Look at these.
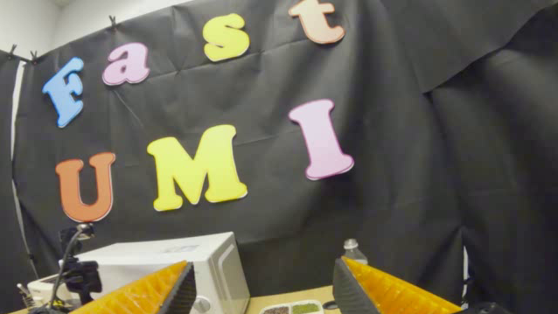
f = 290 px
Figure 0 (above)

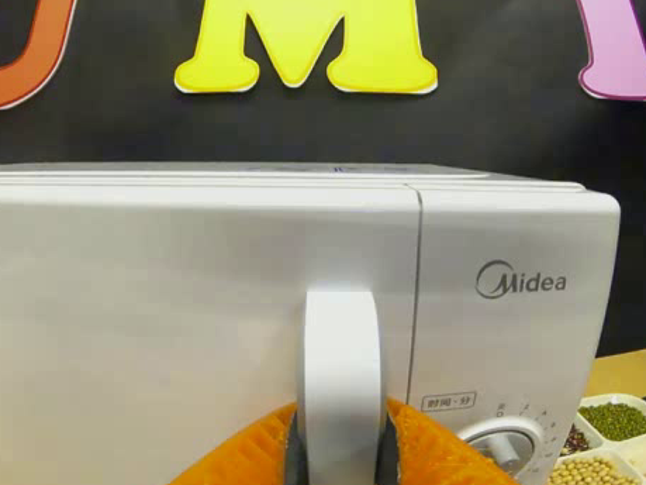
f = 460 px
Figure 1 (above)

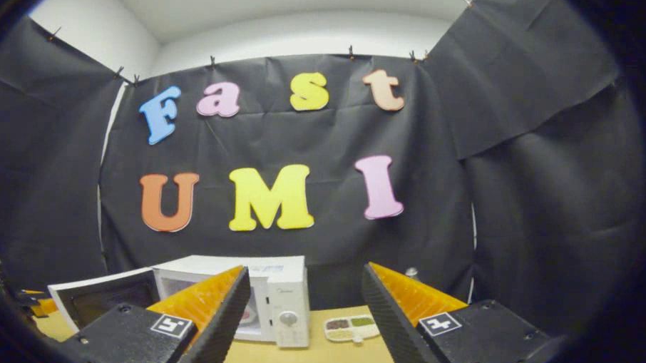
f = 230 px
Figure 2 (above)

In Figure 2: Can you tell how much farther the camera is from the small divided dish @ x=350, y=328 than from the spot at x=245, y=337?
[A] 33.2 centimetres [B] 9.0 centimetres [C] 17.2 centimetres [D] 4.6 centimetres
B
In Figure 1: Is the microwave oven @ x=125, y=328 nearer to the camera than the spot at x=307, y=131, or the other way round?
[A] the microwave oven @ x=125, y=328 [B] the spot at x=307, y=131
A
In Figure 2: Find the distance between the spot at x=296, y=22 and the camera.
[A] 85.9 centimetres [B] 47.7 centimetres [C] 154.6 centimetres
C
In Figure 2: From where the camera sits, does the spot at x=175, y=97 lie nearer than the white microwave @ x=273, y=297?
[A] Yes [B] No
B
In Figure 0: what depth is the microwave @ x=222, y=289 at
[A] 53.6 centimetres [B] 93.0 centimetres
A
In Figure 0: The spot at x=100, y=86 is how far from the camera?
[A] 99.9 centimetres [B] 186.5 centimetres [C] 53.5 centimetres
A
